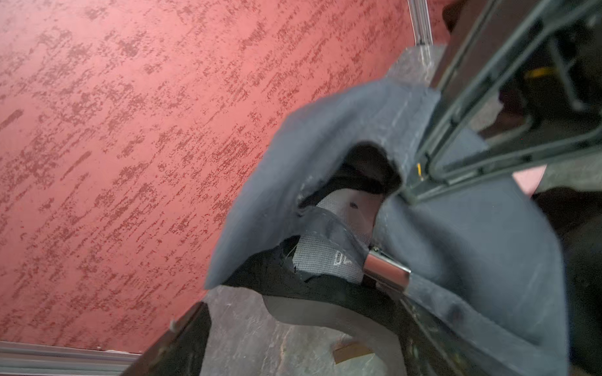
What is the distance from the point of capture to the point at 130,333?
54.9 centimetres

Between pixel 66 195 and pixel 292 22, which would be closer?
pixel 66 195

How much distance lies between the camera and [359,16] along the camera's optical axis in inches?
21.93

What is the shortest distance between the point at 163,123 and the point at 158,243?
0.257 meters

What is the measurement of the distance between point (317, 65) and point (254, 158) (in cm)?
26.9

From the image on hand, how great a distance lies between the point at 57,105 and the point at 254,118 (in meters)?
0.318

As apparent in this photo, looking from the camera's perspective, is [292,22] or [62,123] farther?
[292,22]

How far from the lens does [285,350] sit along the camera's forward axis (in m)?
0.400

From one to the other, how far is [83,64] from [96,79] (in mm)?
21

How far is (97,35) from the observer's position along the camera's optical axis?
1.088ft

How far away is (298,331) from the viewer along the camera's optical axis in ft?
1.331

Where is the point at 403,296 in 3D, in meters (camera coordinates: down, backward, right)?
(0.046, -0.098, 0.046)

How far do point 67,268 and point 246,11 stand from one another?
0.580m

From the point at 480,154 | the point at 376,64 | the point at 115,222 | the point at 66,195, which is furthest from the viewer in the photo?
the point at 376,64

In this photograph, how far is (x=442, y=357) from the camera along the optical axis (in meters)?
0.064

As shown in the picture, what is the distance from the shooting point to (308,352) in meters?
0.378

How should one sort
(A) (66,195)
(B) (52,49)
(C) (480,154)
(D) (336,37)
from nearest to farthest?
(C) (480,154) < (B) (52,49) < (A) (66,195) < (D) (336,37)

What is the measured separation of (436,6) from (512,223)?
2.563 feet

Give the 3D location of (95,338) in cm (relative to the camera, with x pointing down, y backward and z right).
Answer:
(32.6, -50.8, -47.5)

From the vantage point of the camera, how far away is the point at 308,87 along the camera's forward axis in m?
0.552

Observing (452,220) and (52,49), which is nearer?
(452,220)

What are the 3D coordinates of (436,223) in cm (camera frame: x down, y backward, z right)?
(1.4, -9.0, 5.6)

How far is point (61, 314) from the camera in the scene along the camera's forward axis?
0.454 meters
